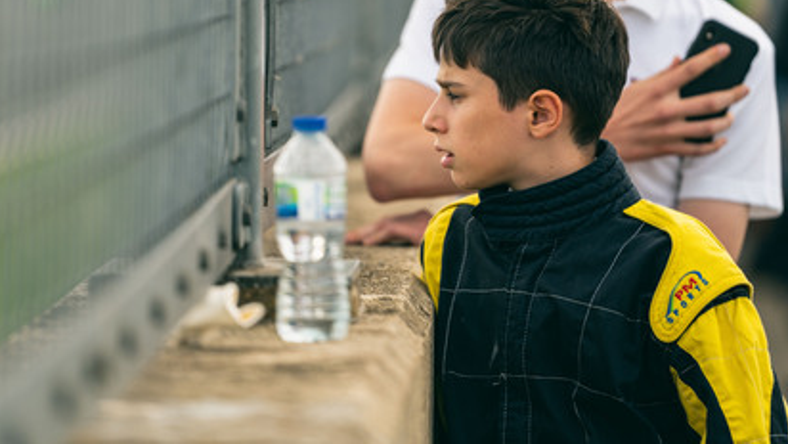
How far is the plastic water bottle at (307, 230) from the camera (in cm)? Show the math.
Opposite edges: (310, 116), (314, 342)
True size: about 37.2 cm
Size in the image = sqrt((314 - 310)^2 + (342 - 116)^2) = 226 px
Focal length: about 3240 px
Distance = focal length * true size / size in the image = 3240 * 37.2 / 226 = 533.3 cm
